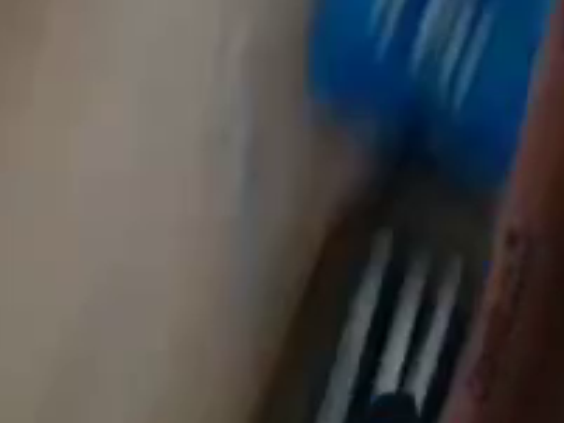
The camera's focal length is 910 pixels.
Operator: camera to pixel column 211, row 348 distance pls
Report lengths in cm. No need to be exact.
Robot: It's about 30 cm away.
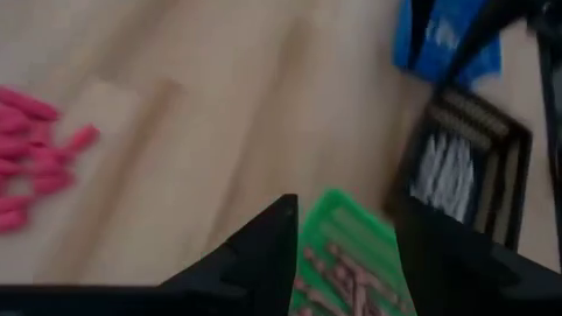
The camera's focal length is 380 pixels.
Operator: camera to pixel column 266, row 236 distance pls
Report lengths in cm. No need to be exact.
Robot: It's about 8 cm away.
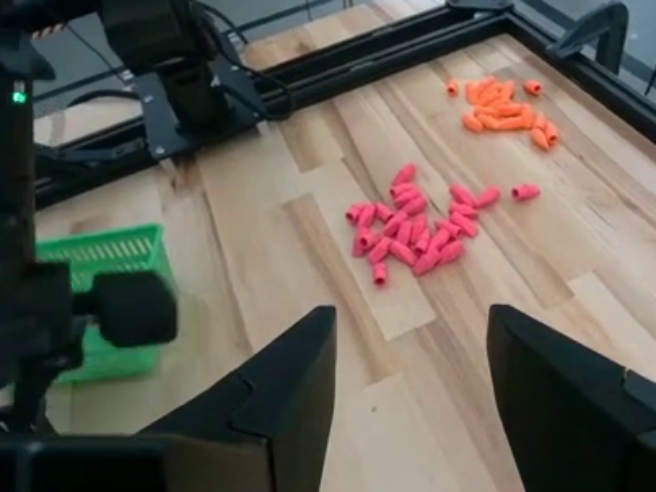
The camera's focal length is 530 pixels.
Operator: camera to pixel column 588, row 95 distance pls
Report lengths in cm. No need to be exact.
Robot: It's about 50 cm away.
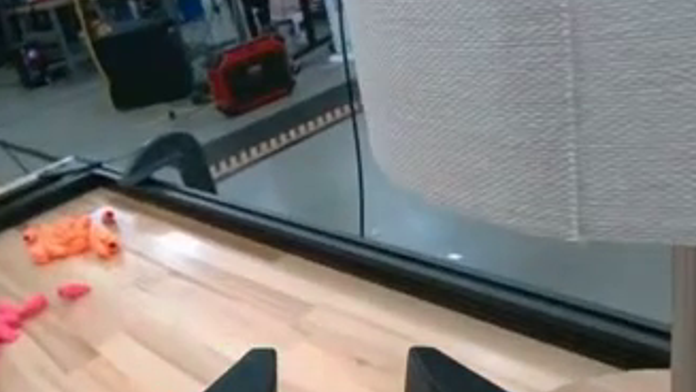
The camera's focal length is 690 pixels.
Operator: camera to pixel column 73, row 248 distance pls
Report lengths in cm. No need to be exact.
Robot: It's about 61 cm away.
